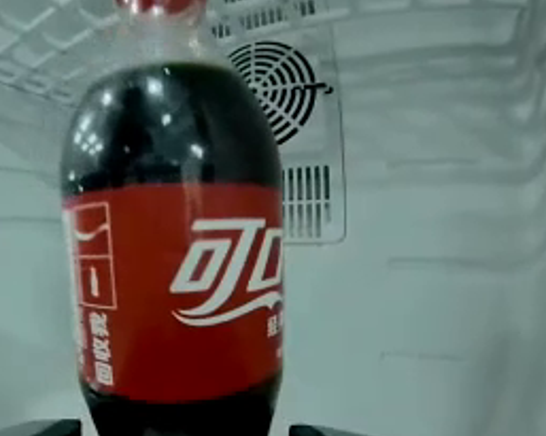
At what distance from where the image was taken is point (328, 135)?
0.249 metres

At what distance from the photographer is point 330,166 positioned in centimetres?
24.7

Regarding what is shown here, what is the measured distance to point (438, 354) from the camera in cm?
21.2

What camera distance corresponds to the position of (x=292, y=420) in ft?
0.769

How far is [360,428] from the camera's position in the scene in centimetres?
21.9

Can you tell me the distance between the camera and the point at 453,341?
0.689 feet
